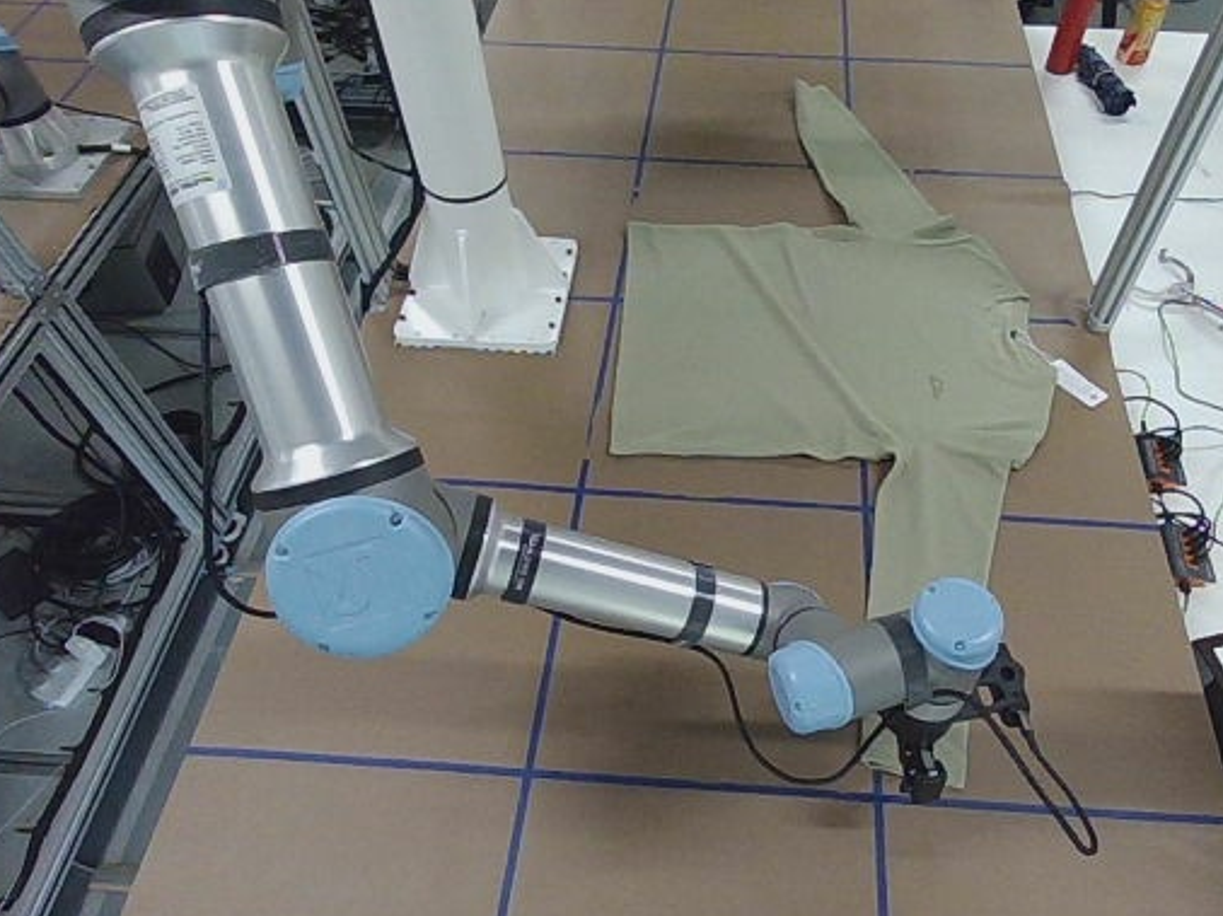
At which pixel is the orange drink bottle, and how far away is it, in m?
(1146, 20), 2.048 m
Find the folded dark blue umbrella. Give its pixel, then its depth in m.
(1093, 68), 2.040 m
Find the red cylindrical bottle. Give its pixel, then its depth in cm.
(1079, 10), 196.4 cm
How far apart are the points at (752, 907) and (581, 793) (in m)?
0.224
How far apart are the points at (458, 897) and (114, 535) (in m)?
1.553
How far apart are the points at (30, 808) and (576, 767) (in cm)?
134.8
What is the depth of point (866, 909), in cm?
93.6
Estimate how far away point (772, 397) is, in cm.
134.8
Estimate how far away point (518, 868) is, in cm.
96.1
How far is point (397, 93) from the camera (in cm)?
116.7
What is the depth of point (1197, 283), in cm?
165.3
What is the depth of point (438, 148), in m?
1.203
